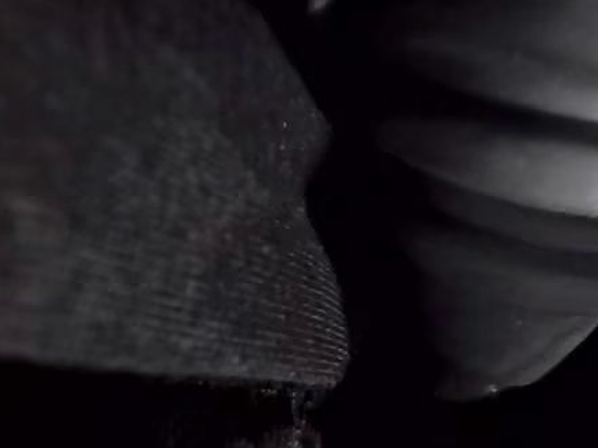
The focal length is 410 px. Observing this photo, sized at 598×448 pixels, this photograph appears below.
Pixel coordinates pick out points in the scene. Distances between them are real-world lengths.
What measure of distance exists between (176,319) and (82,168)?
0.02 metres

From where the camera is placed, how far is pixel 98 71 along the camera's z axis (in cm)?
4.6

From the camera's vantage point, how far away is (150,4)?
0.05 metres

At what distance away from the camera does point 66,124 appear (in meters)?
0.05

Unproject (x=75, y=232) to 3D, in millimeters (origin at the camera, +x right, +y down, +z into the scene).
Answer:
(-32, 2, 63)

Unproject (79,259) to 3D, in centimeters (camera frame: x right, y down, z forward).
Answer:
(-3.2, 0.5, 6.3)

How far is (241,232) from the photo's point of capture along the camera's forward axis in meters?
0.06

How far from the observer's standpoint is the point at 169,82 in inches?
1.98

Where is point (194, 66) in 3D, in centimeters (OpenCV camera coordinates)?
(-1.2, -1.8, 5.3)

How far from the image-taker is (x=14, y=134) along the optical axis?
6.1 centimetres

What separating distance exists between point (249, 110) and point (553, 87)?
4.0cm

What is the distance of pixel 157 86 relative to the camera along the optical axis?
4.9cm

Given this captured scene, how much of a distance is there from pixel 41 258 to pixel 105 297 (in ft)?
0.08

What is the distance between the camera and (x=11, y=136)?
61 millimetres

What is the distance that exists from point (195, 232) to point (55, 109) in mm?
18

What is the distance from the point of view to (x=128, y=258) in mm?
44

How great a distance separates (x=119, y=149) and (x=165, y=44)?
0.01 meters

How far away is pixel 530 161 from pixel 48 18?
0.188 ft
